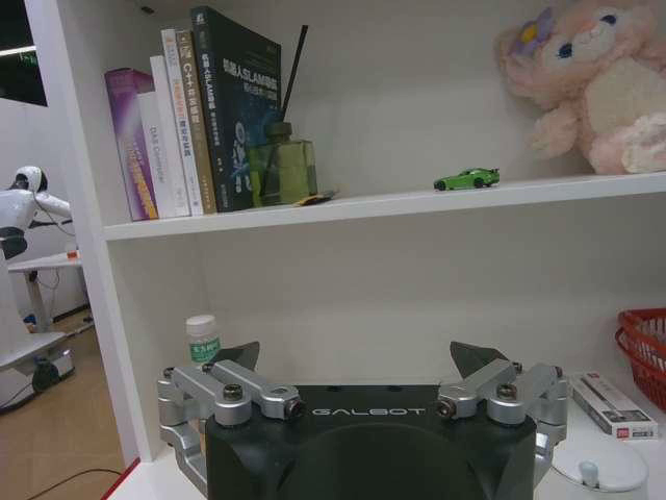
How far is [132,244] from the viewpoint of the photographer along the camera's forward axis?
1.901 feet

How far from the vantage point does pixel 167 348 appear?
0.644 m

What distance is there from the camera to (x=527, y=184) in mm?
486

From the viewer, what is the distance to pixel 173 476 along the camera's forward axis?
1.810 ft

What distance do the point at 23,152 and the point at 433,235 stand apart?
4.484 meters

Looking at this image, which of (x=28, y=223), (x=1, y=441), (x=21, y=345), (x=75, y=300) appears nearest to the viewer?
(x=1, y=441)

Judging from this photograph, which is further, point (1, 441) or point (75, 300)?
point (75, 300)

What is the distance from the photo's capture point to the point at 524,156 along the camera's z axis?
25.55 inches

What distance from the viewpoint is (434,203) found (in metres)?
0.454

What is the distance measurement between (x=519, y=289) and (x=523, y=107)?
0.294 m

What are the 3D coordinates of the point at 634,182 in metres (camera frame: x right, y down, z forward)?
(0.311, -0.076, 0.422)

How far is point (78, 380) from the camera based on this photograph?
2645mm

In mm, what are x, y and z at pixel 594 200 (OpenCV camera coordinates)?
(413, -89, 647)

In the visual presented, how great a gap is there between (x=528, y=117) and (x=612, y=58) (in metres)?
0.134

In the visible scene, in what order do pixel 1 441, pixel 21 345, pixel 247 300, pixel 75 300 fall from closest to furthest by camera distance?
1. pixel 247 300
2. pixel 1 441
3. pixel 21 345
4. pixel 75 300

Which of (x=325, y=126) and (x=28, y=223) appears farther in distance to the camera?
(x=28, y=223)

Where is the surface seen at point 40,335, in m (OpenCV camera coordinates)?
(-1.928, 0.521, 2.646)

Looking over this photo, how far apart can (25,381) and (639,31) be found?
3080 mm

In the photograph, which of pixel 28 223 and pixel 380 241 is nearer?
pixel 380 241

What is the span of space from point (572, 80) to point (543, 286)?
0.321 m

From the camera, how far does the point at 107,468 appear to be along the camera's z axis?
5.703 ft

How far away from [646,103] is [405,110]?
320 millimetres

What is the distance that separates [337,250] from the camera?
72.8cm
